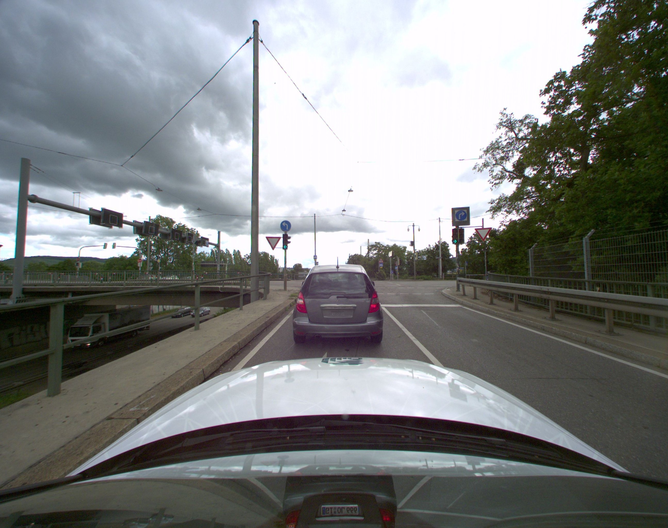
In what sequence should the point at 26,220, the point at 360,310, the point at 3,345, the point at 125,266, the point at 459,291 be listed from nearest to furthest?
1. the point at 360,310
2. the point at 459,291
3. the point at 26,220
4. the point at 3,345
5. the point at 125,266

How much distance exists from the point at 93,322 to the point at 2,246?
28.8 m

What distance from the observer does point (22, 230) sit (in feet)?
49.5

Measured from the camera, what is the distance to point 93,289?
15.3 m

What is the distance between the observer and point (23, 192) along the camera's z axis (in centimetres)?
1519

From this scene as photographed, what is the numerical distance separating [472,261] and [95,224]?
5485cm

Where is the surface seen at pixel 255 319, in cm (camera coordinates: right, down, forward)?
(-206, 140, 622)

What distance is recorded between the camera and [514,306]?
7.69m

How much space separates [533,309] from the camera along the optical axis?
7720 mm

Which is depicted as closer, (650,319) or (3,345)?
(650,319)

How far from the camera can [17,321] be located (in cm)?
2618

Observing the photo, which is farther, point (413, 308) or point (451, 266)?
point (451, 266)

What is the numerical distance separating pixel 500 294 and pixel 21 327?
43.8 meters

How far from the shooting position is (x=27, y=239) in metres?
15.3

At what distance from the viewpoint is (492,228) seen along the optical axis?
44.1ft

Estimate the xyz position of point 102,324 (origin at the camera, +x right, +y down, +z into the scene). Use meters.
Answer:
(-24.92, 6.47, 26.33)

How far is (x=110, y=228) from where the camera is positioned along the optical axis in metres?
21.5

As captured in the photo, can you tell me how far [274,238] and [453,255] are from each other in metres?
43.1

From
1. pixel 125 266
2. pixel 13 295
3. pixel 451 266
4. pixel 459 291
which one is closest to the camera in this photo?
pixel 459 291

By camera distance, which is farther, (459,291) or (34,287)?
(34,287)

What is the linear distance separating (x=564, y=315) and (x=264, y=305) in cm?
887

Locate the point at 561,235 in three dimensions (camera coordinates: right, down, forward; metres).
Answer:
(9.92, -1.19, 11.13)

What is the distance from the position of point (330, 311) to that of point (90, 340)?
34.0 metres
